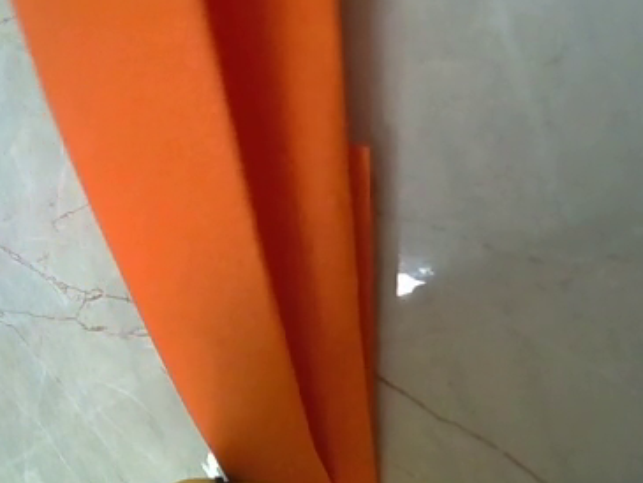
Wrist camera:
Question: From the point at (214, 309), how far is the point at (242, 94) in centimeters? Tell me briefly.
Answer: distance from the point at (214, 309) to the point at (242, 94) is roughly 2.5 cm

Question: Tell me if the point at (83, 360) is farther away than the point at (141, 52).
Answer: Yes.

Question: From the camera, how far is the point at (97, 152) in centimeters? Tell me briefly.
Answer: The point at (97, 152) has a depth from the camera of 8.0 cm.

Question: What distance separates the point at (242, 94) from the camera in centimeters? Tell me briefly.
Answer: From where the picture was taken, the point at (242, 94) is about 6.6 cm away.

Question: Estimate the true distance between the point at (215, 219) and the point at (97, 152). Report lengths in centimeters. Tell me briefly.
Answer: The Euclidean distance from the point at (215, 219) to the point at (97, 152) measures 1.9 cm.

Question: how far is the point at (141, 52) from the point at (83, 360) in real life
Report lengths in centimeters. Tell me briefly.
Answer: The point at (141, 52) lies at a distance from the point at (83, 360) of about 5.7 cm.

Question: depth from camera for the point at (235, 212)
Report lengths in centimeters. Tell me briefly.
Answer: Measured from the camera, the point at (235, 212) is 7.1 cm away.

